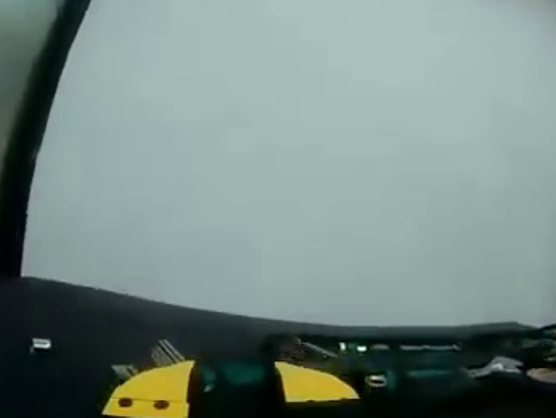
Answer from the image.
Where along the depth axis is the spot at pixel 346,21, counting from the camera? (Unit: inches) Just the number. 28.5
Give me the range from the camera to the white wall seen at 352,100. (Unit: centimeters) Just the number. 70.2
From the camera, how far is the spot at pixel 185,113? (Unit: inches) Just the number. 25.3
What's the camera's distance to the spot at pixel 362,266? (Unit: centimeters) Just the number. 67.1
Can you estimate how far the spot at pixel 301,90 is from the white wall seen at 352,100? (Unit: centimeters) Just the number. 11.5
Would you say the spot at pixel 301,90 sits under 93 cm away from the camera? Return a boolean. True
